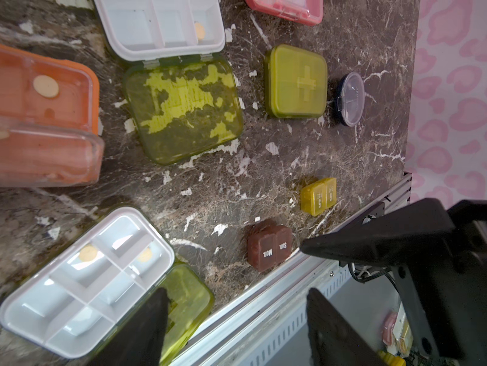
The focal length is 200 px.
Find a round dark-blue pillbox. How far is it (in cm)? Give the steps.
Position in the image: (351, 98)
Endpoints: (342, 124), (355, 72)
Size in pixels = √((355 - 342)² + (124 - 72)²) = 54 px
Physical size ≈ 7.7 cm
Distance from the camera = focal length × physical size / size in pixels = 200 × 7.7 / 54 = 28.5 cm
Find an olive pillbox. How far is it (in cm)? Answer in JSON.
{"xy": [297, 82], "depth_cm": 23.2}
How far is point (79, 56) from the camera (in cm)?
13.4
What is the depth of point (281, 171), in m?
0.269
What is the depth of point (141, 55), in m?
0.143
